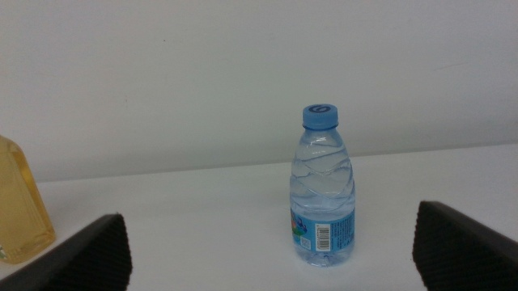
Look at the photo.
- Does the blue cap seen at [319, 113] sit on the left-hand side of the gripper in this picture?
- No.
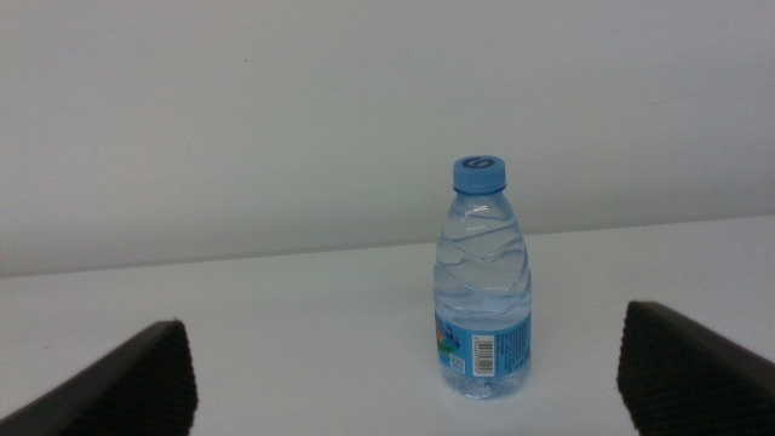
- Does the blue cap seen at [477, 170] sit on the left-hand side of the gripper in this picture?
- No.
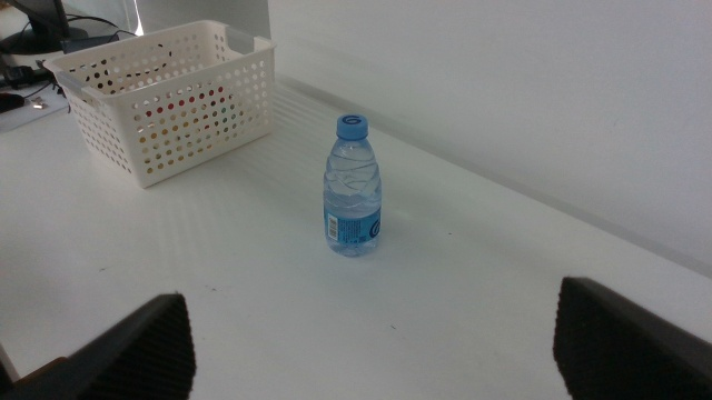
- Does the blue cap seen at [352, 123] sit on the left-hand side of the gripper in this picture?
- Yes.
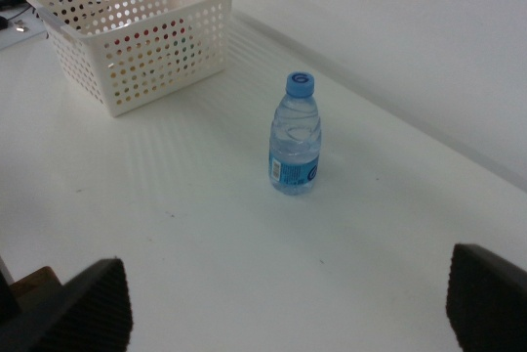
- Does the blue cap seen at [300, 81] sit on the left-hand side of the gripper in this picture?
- No.
